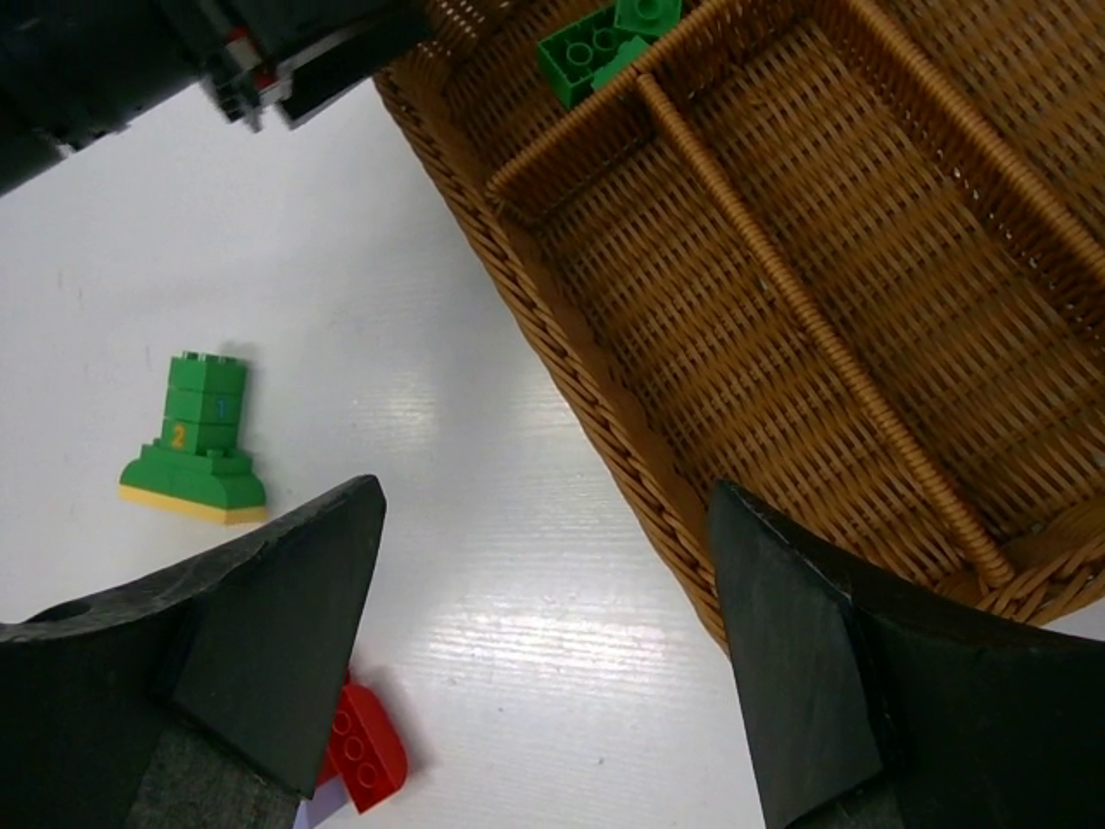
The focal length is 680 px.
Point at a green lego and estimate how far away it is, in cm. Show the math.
Pixel: (194, 470)
Opposite edges: (188, 513), (229, 357)
Size in pixels = sqrt((229 - 188)^2 + (513 - 357)^2) = 161 px
Physical size: about 10.0 cm
Distance from the camera = focal length * physical size / size in pixels = 680 * 10.0 / 161 = 42.2 cm
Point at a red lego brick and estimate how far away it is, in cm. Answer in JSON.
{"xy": [366, 752], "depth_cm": 37.3}
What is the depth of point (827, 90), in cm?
32.2
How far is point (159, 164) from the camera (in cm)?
48.3
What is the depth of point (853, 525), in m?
0.307
